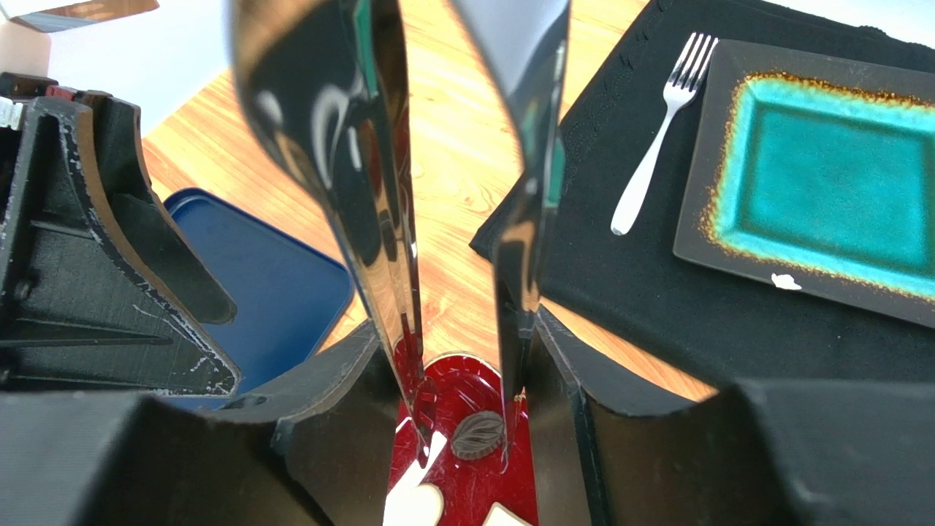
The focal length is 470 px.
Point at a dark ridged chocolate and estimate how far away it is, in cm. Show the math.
Location: (478, 435)
Endpoints: (467, 416), (486, 454)
Size in the image = √((486 - 467)² + (454 - 416)²) = 42 px
Actual size ≈ 2.5 cm
Distance = focal length · actual size / size in the image = 470 · 2.5 / 42 = 28.0 cm
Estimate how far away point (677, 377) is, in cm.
29.7
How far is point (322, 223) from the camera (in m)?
0.371
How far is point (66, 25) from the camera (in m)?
0.168
